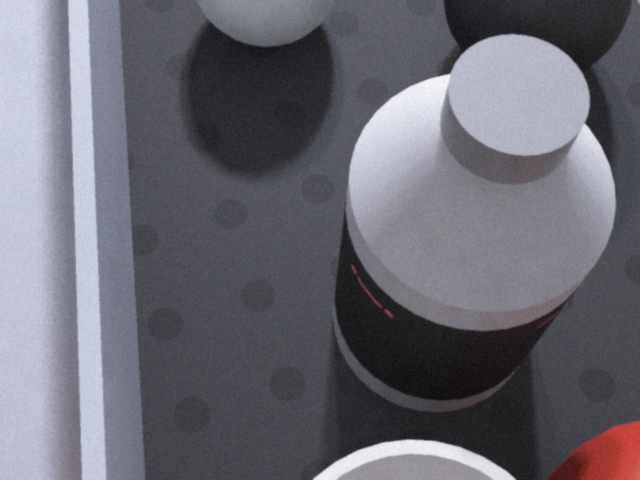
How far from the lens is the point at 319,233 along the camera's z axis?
34.6 centimetres

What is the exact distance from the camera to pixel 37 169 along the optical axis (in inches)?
13.77

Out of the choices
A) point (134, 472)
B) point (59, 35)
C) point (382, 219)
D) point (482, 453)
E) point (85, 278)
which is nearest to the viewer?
point (382, 219)

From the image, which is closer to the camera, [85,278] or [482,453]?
[85,278]

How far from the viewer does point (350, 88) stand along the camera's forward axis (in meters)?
0.37

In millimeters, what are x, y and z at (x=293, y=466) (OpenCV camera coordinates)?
(-9, 73, 313)

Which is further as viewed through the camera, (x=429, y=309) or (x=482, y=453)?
(x=482, y=453)

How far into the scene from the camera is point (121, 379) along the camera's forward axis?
28.0 centimetres

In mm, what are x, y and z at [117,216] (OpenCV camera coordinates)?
(-64, -7, 310)

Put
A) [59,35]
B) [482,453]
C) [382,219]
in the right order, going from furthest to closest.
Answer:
[59,35] > [482,453] > [382,219]

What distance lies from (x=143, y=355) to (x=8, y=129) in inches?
3.97

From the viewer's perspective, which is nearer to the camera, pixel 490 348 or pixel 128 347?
pixel 490 348

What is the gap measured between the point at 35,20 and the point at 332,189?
134 mm

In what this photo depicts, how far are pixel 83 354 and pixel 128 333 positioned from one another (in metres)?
0.06

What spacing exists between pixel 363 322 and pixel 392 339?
0.041ft

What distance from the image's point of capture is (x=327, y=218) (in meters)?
0.35

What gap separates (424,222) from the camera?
22.6 cm

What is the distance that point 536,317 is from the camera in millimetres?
245

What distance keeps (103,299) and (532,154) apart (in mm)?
124

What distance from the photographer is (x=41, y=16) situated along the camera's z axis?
37.7 centimetres

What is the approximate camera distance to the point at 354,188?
24.2cm

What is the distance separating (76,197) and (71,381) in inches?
3.14

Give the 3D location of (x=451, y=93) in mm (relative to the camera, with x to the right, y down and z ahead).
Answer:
(28, -31, 206)
